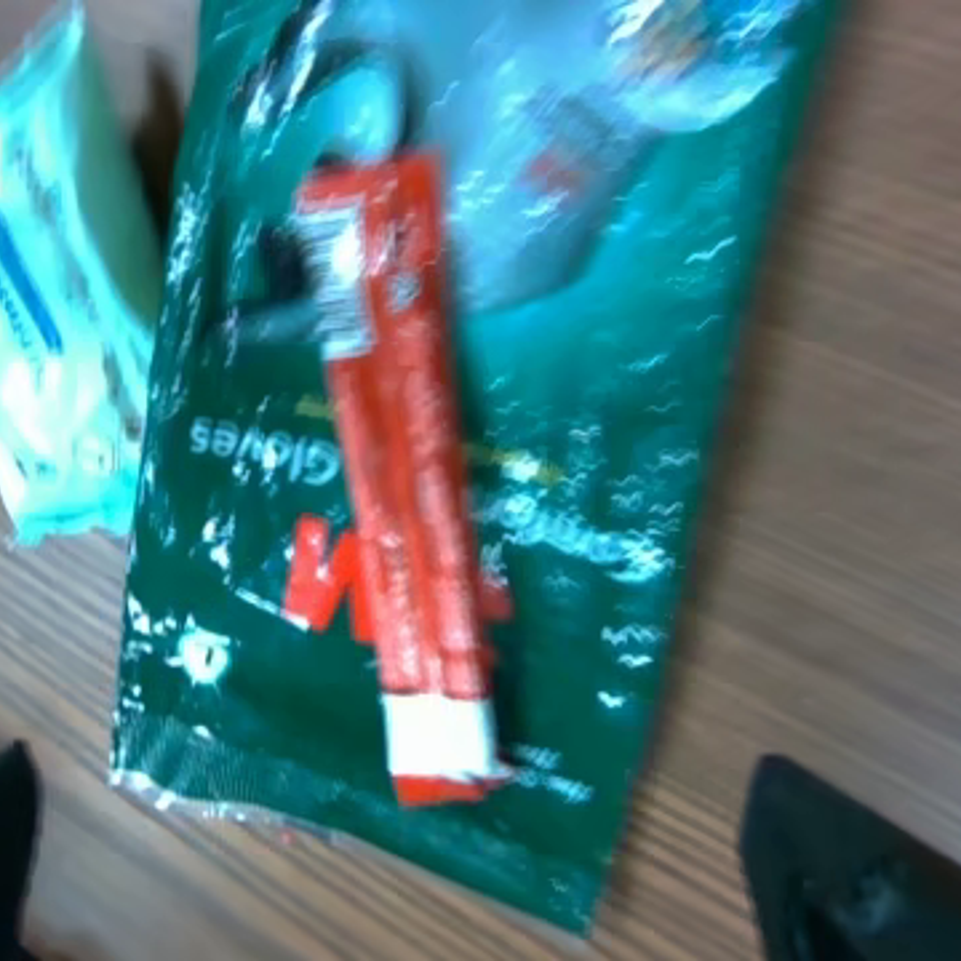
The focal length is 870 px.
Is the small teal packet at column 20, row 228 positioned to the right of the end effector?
no

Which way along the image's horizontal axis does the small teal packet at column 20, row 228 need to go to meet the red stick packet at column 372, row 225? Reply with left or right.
right

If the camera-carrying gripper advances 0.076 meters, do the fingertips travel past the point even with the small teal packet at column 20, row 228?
no

